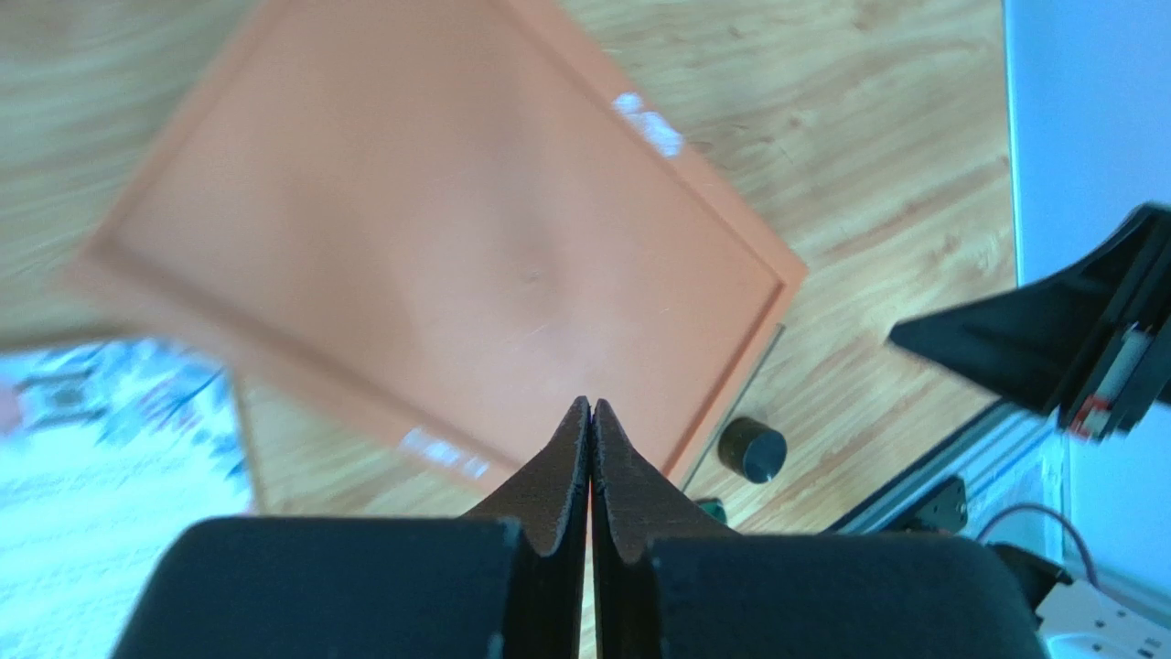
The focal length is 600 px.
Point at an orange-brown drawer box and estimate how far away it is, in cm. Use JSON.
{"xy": [454, 233], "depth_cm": 33.1}
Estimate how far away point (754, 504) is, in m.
0.513
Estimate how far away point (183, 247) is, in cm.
28.0
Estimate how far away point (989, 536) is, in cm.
68.1
